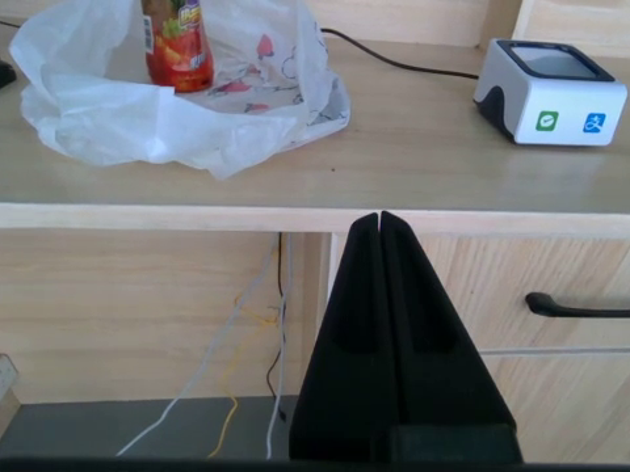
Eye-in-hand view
**Question:** Is pixel (109,173) nearer the camera than pixel (179,286), or is it the reverse? Answer in a sentence.
**Answer:** Between pixel (109,173) and pixel (179,286), the one closer to the camera is pixel (109,173).

**Question:** If you stretched a string from pixel (64,417) straight to pixel (175,349), how long would it be? Answer in a sentence.
**Answer:** From pixel (64,417) to pixel (175,349) it is 36.7 cm.

**Question:** Is pixel (420,97) less than 20 cm out from the lens?
**Answer:** no

